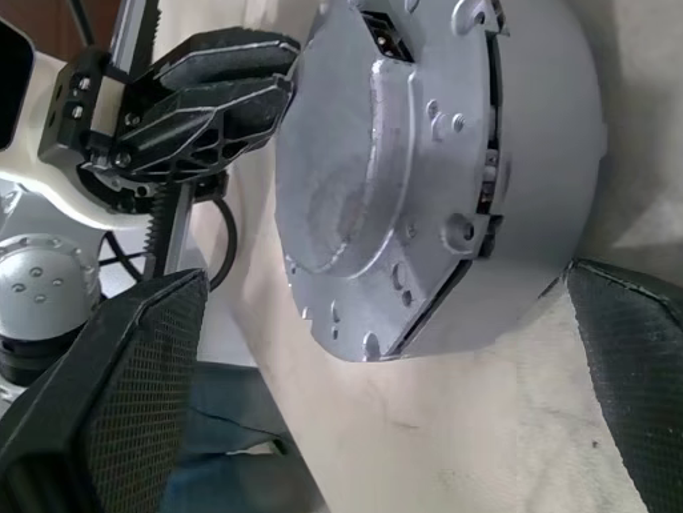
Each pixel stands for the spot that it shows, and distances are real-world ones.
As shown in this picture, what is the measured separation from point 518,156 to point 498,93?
0.01 meters

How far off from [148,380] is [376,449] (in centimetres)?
10.6

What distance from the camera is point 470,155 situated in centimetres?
8.0

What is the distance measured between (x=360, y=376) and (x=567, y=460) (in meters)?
0.08

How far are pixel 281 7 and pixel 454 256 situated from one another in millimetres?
183

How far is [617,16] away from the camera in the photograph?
93 millimetres

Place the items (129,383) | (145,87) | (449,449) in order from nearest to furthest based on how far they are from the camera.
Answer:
(129,383) → (449,449) → (145,87)

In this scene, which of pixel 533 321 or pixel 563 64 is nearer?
pixel 563 64

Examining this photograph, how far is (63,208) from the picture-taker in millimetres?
184

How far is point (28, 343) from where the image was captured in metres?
0.26

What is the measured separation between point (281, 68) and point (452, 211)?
0.08 m

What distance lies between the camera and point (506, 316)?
0.325 ft

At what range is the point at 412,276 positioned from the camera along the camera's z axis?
9.4 centimetres

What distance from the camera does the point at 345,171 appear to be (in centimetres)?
10.7

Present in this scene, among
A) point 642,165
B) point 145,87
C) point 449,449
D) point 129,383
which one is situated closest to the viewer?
point 129,383

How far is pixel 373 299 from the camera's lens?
105mm

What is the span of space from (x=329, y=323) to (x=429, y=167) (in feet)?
0.15

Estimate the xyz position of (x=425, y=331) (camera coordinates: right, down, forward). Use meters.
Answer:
(0.015, 0.014, 0.097)

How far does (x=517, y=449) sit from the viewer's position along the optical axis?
0.11 meters

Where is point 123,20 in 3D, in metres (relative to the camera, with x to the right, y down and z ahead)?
(-0.076, -0.083, 0.179)

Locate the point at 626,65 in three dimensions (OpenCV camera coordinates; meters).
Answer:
(0.051, -0.034, 0.092)

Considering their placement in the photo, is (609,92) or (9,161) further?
(9,161)

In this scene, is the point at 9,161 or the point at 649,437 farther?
the point at 9,161
